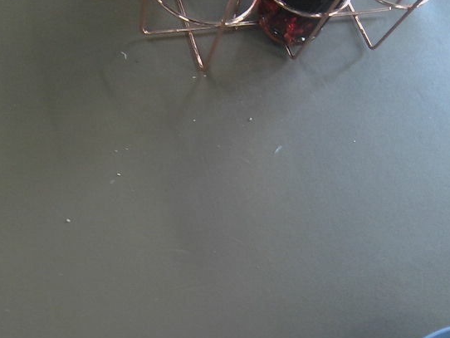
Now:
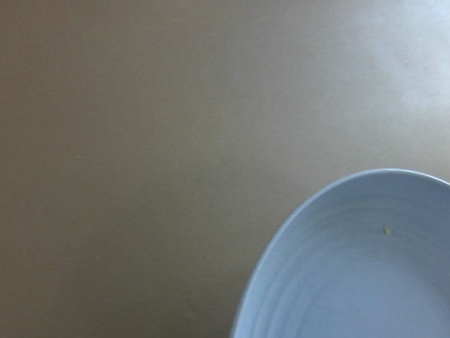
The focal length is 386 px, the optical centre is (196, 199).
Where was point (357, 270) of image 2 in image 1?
out of view
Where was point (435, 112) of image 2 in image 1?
out of view
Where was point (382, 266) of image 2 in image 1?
out of view
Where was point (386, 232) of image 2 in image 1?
out of view
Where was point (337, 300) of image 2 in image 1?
out of view
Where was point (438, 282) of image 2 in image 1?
out of view
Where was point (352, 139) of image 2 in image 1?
out of view
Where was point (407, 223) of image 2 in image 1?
out of view
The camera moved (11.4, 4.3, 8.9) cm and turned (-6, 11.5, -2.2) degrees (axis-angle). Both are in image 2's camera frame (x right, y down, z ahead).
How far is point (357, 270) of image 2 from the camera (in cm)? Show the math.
Same point in image 1: out of view, so can't triangulate
Depth by eye ≈ 20.9 cm
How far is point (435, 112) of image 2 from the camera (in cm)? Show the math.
Same point in image 1: out of view, so can't triangulate
Depth by eye ≈ 37.4 cm
